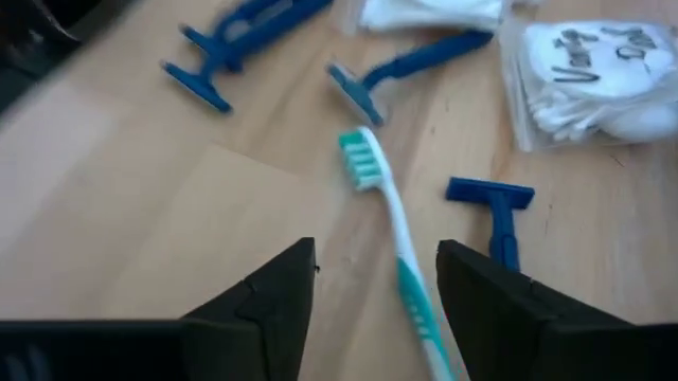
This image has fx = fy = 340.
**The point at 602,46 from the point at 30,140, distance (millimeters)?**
Close to 281mm.

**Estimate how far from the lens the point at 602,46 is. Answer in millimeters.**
About 173mm.

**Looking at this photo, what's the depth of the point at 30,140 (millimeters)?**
Roughly 156mm.

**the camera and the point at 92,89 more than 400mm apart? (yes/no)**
no

